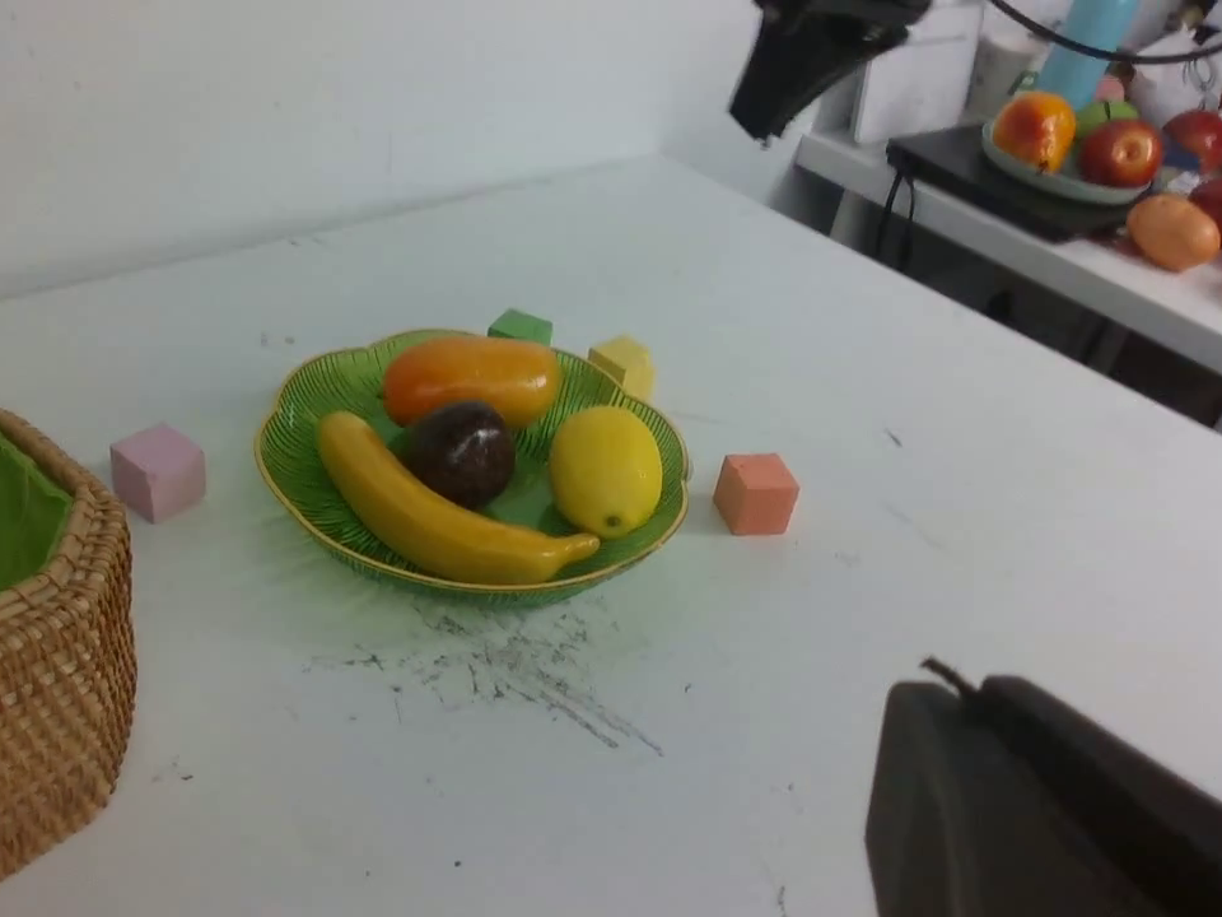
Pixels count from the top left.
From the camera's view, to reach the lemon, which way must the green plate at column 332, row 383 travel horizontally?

Right

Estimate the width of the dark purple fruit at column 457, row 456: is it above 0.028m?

Yes

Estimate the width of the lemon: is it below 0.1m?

Yes

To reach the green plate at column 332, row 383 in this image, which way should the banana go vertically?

Up

